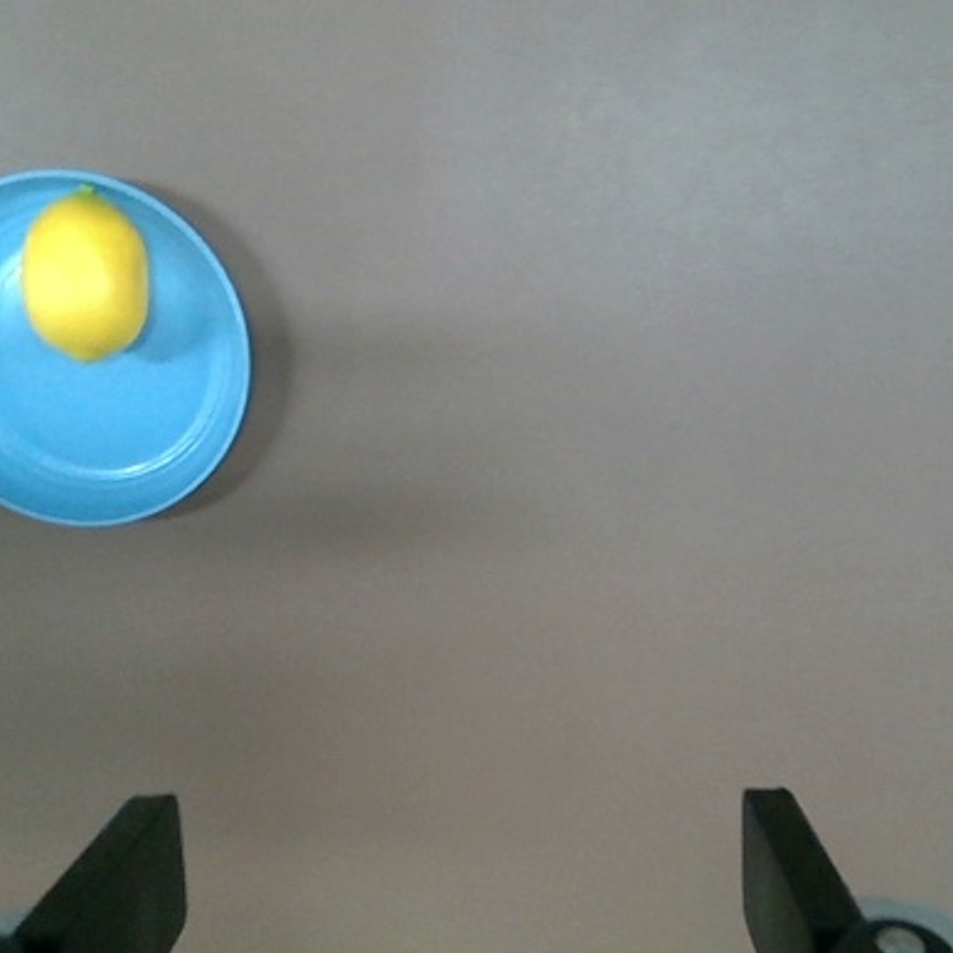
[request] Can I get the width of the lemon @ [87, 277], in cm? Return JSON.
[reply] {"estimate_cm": 7.5}
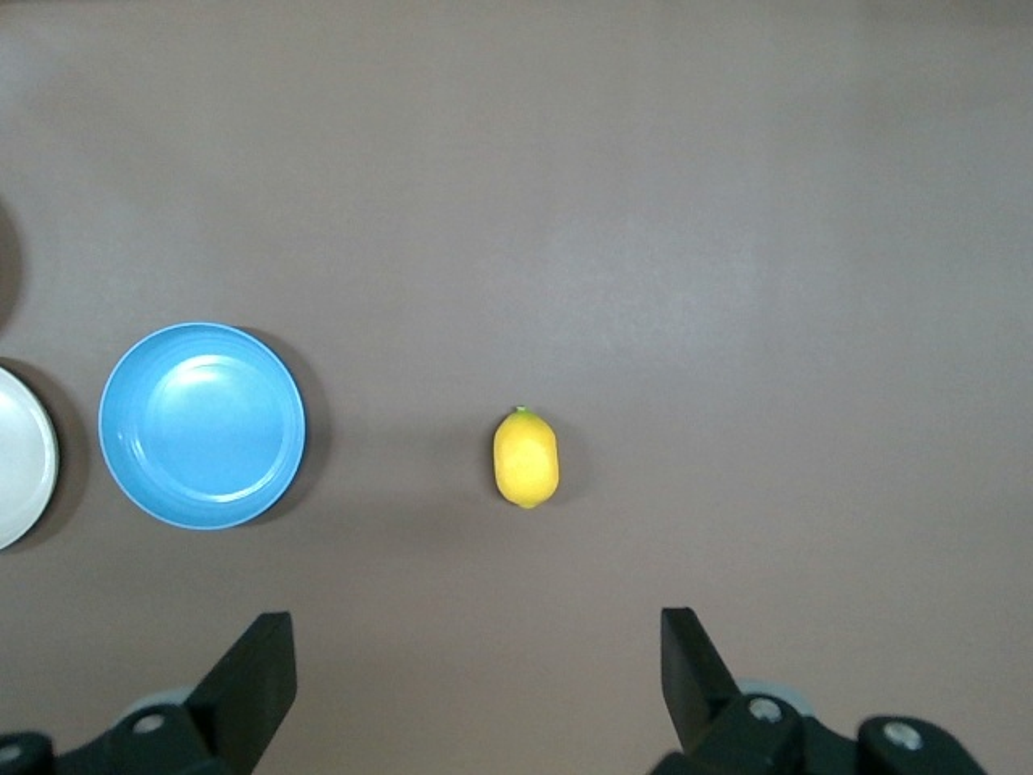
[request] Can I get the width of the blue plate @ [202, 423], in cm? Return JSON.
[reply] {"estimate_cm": 19.7}
